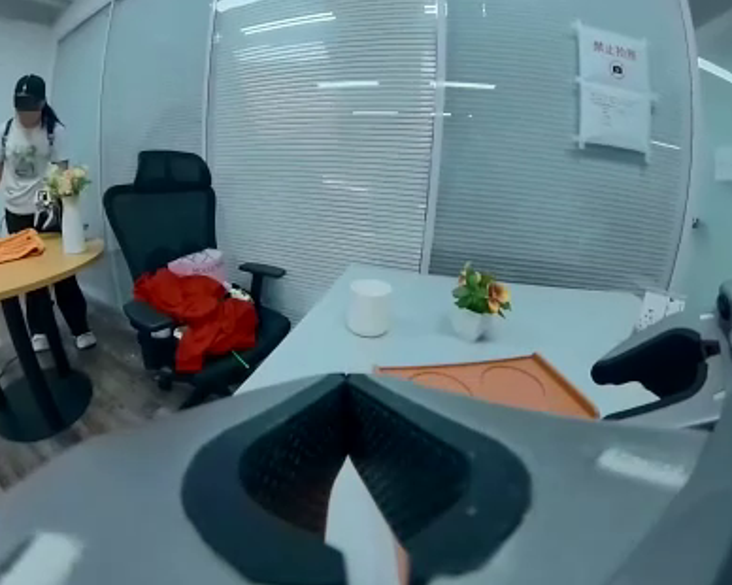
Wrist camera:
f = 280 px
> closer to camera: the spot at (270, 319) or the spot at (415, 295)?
the spot at (415, 295)
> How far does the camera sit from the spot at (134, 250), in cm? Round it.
87 centimeters
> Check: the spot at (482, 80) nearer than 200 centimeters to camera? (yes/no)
yes
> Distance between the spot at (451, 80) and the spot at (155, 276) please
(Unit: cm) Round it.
131 centimeters
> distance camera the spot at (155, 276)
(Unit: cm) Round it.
90 centimeters
